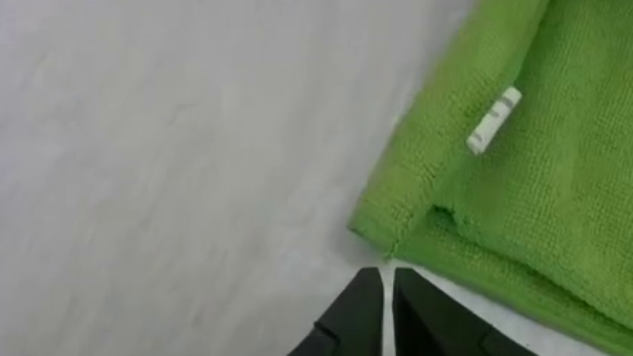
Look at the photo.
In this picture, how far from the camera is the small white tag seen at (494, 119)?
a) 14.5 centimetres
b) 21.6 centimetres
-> a
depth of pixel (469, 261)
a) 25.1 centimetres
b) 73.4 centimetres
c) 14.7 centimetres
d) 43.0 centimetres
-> c
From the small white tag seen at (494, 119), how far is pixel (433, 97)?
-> 2.1 centimetres
